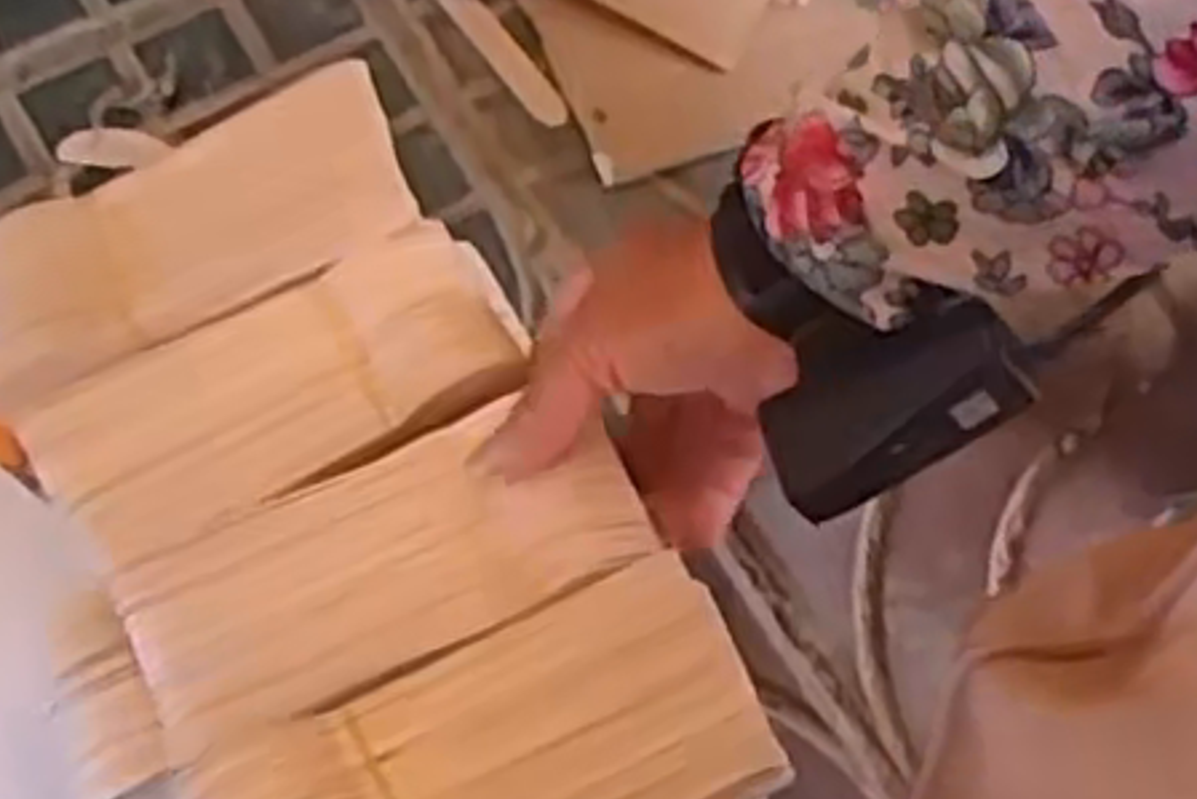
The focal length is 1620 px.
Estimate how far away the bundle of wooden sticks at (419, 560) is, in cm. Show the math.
Edge pixels: (144, 677), (617, 458)
Physical span ≈ 16.4 cm
Span in the image = sqrt((617 - 144)^2 + (677 - 458)^2) = 521 px
Depth = focal length * physical span / span in the image = 1620 * 16.4 / 521 = 51.0 cm
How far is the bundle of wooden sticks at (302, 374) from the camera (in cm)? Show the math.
Edge pixels: (53, 498), (503, 294)
Physical span ≈ 17.3 cm
Span in the image = sqrt((503 - 53)^2 + (498 - 294)^2) = 494 px
Depth = focal length * physical span / span in the image = 1620 * 17.3 / 494 = 56.7 cm
